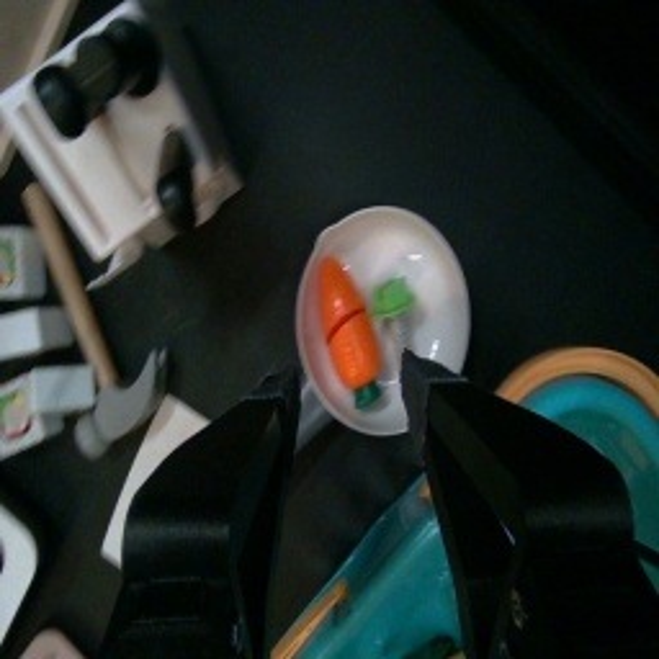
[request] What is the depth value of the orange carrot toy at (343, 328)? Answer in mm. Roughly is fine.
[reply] About 273mm.
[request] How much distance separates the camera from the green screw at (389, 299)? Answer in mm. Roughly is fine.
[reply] About 280mm.
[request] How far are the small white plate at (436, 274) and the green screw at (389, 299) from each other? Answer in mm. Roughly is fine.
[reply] About 36mm.
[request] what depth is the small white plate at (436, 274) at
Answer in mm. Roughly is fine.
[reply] About 284mm.
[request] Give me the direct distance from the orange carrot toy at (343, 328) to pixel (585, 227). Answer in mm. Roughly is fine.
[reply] About 186mm.
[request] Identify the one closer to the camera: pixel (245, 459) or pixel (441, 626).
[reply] Pixel (245, 459).
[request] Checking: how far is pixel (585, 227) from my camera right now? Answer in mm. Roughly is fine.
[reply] About 291mm.
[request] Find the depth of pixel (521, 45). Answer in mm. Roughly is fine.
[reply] About 291mm.
